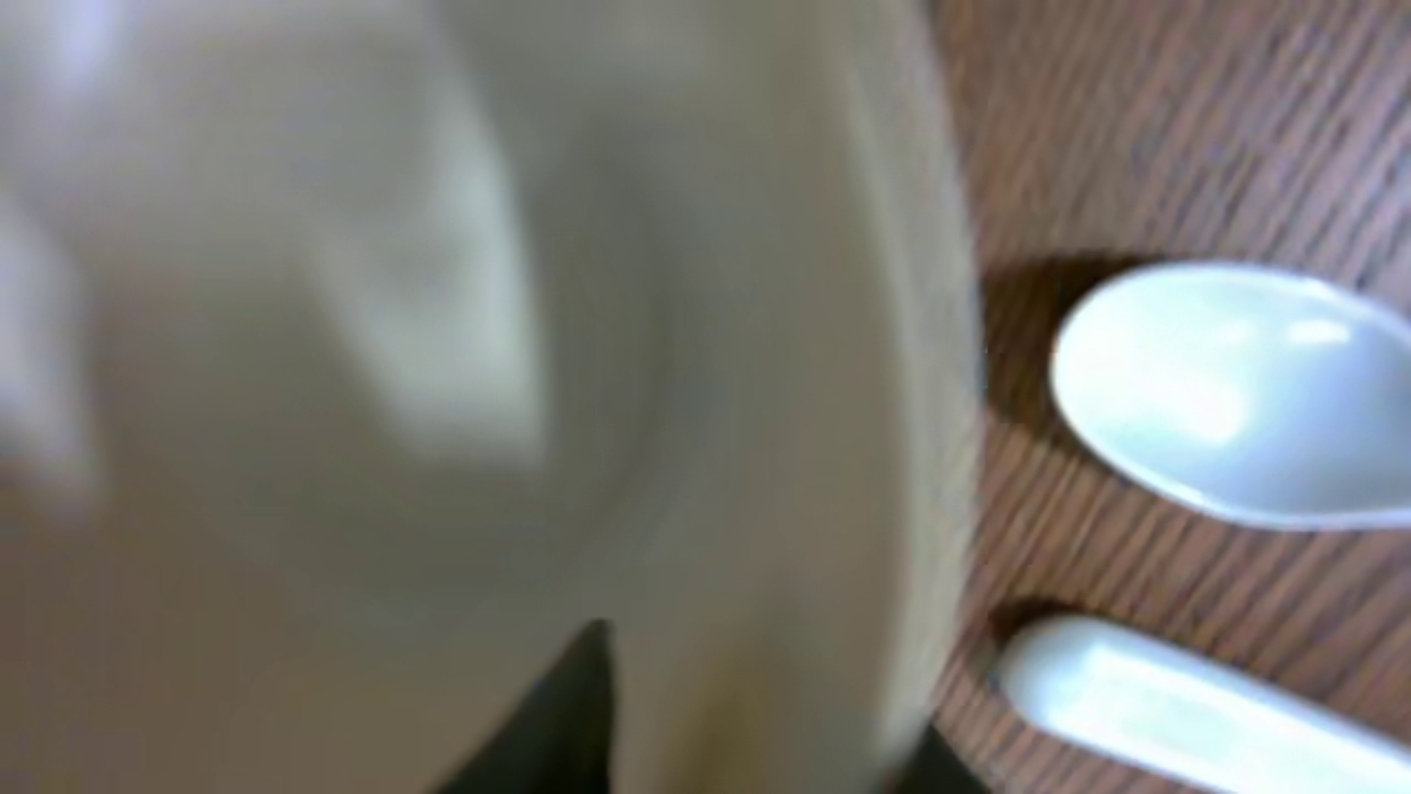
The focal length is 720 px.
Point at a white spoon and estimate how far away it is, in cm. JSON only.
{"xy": [1231, 373], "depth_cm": 9.5}
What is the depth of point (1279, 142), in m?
0.09
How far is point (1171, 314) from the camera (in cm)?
9.4
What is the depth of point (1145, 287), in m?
0.09
